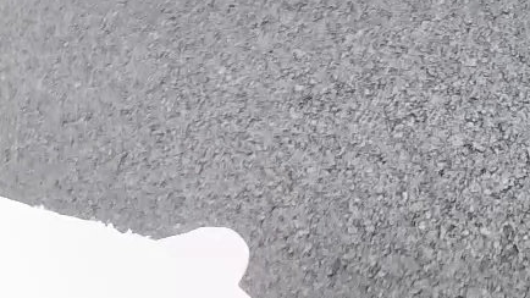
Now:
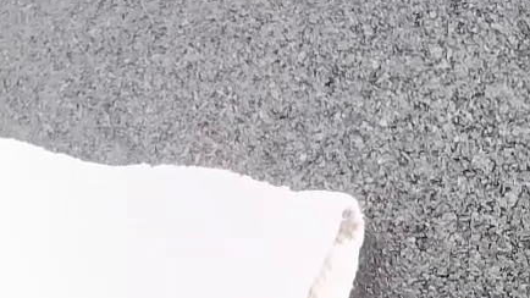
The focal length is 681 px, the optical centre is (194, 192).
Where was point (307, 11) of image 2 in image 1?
[315, 201]
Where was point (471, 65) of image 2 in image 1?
[457, 269]
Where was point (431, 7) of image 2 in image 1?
[427, 208]
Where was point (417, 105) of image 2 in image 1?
out of view
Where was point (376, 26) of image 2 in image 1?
[376, 223]
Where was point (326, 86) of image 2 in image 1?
[329, 278]
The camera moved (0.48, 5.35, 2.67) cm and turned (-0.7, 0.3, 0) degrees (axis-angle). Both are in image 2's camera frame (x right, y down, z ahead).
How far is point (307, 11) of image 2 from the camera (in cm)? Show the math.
Match in image 1: (315, 201)
Lens distortion: too large to triangulate
Depth by eye: about 19.1 cm
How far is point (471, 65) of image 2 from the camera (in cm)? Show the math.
Match in image 1: (457, 269)
Lens distortion: too large to triangulate
Depth by eye: about 15.9 cm
